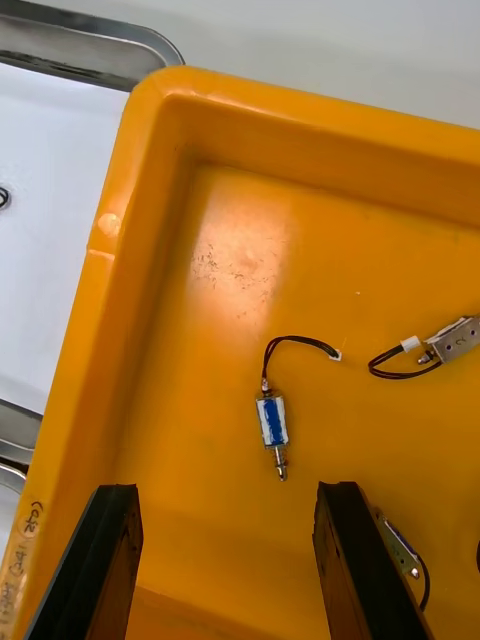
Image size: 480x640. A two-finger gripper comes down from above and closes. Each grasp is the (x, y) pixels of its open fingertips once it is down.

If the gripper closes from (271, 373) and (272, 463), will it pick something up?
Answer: No

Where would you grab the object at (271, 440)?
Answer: [[238, 389], [307, 412]]

